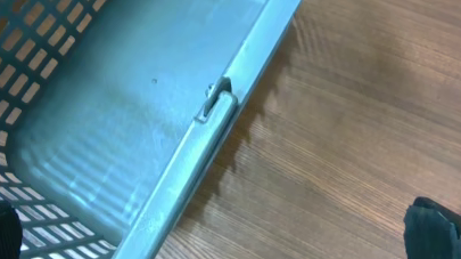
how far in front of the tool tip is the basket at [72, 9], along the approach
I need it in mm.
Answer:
375
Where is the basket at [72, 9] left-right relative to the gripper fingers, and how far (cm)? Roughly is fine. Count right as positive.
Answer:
-17
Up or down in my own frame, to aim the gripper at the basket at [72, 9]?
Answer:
down
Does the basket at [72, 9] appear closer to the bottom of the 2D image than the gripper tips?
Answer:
no
